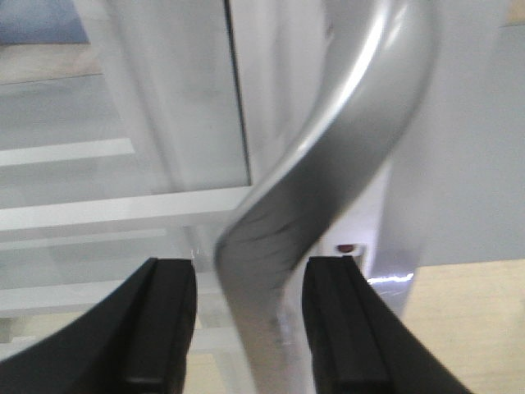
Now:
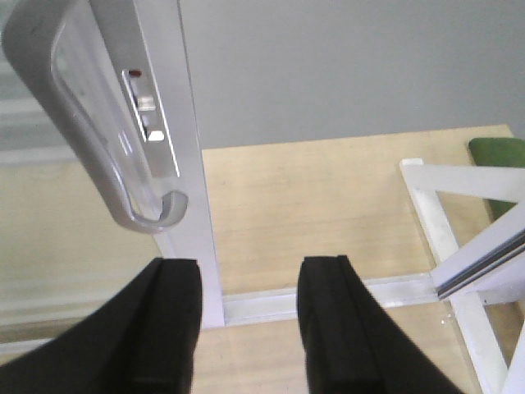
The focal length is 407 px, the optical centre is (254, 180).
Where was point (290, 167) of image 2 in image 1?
hidden
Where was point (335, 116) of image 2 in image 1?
[431, 240]
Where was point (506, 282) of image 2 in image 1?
out of view
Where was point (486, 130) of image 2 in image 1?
out of view
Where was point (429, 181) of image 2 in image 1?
out of view
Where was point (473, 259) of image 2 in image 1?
out of view
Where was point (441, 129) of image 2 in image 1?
out of view
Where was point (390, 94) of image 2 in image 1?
[495, 215]
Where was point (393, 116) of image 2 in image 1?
[503, 241]
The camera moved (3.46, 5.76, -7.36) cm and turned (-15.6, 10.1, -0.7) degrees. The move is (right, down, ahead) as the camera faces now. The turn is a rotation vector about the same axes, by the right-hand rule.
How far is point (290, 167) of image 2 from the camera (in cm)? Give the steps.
Match in image 1: hidden, so can't triangulate
Depth by eye ≈ 136.0 cm
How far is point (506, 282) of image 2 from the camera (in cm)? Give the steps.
Match in image 1: out of view, so can't triangulate
Depth by eye ≈ 104.0 cm
